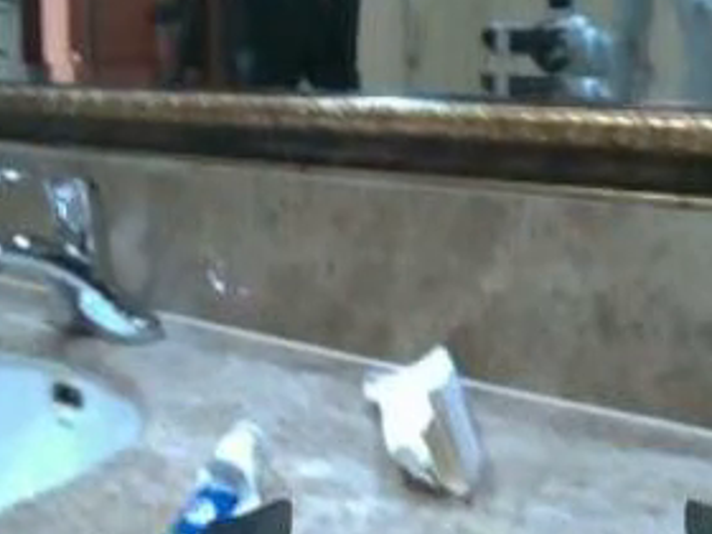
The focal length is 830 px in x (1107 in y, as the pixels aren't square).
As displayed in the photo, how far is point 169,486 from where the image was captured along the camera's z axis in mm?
542

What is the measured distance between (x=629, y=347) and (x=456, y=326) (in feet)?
0.50

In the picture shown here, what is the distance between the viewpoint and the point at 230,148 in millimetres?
844

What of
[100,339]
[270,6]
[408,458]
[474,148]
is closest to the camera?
[408,458]

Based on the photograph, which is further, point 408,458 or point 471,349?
point 471,349

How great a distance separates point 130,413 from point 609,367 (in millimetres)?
374

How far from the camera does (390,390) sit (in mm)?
590

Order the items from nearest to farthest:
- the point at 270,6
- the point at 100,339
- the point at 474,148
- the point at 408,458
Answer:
the point at 408,458 → the point at 474,148 → the point at 100,339 → the point at 270,6

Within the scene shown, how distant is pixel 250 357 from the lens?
2.572 ft

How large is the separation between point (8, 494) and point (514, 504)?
0.35 meters

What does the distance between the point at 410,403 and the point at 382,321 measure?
19.9 centimetres

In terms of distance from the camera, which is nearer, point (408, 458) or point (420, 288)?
point (408, 458)

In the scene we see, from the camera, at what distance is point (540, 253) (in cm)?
65.1

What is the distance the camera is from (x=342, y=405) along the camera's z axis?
0.66 m

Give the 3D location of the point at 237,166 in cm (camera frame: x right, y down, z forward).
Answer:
(-11.5, -7.5, 83.4)

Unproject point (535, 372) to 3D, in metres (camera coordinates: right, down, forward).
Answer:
(0.146, 0.064, 0.660)

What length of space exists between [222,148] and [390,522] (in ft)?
1.45

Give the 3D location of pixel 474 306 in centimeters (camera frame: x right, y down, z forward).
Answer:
(10.0, 2.5, 68.9)

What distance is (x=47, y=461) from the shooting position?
0.64 metres

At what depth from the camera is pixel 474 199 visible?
26.87 inches

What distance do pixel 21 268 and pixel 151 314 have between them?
11.9 centimetres

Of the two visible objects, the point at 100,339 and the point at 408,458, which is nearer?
the point at 408,458

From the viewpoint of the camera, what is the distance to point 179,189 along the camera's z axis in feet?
2.91
